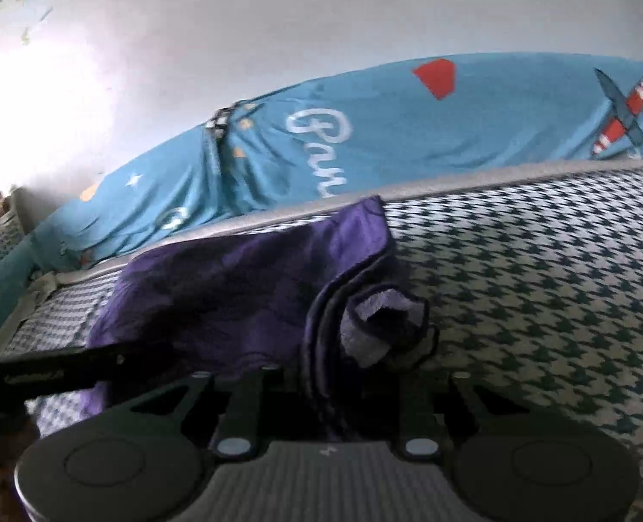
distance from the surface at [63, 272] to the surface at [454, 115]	885 mm.
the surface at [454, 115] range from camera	358 mm.
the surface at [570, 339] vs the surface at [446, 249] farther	The surface at [446, 249].
